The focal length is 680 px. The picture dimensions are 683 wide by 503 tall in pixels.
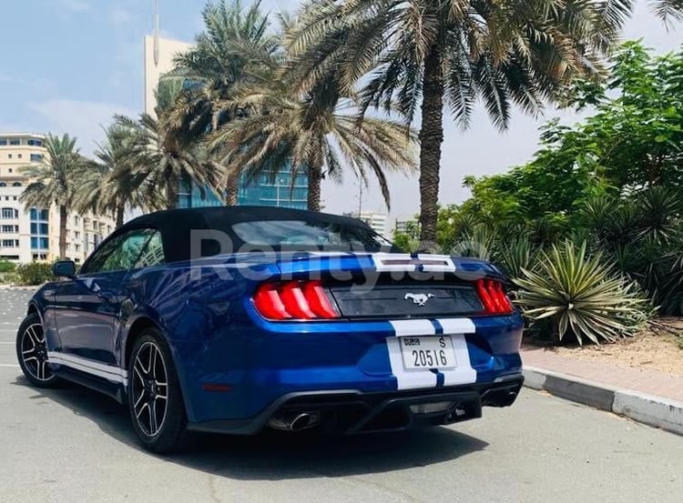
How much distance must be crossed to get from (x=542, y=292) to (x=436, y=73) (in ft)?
21.3

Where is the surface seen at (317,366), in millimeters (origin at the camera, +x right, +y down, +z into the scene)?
(-121, 573, 3410)

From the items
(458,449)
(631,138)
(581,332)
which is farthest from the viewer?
(631,138)

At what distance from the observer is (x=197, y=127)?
26141 mm

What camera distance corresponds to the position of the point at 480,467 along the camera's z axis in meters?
3.97

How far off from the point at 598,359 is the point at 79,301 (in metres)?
5.34

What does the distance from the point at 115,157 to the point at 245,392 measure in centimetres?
3056

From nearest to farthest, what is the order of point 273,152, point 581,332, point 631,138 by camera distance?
point 581,332 → point 631,138 → point 273,152

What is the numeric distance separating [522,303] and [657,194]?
3.62m

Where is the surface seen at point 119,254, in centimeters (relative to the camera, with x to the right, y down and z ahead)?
(-169, 2, 520)

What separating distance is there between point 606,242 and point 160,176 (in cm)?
2289

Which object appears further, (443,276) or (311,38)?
(311,38)

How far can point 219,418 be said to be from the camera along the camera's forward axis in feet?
11.7

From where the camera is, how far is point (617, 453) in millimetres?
4441

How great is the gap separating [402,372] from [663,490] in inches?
62.6

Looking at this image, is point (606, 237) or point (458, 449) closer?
point (458, 449)

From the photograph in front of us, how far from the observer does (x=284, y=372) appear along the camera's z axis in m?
3.37

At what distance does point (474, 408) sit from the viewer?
12.8ft

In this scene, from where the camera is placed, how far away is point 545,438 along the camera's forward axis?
470 centimetres

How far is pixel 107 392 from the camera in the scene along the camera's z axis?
4.72 metres

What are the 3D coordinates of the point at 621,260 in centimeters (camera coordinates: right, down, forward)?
(405, 13, 987)

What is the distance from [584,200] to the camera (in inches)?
480

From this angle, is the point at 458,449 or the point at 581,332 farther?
the point at 581,332
